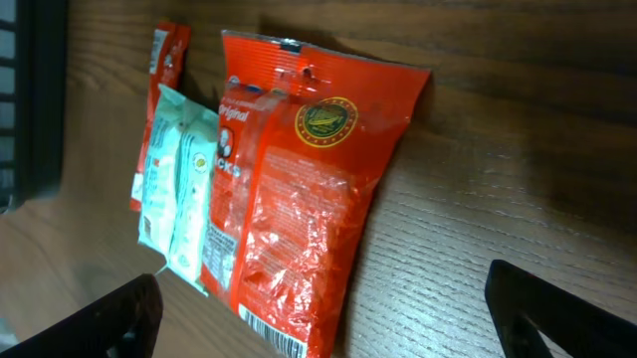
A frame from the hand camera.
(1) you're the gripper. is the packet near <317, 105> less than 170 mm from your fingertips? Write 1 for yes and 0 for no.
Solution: 1
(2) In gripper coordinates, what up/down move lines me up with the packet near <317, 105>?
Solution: up: 39 mm
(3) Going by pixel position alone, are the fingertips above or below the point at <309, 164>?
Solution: below
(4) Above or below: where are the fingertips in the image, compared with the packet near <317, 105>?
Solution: below
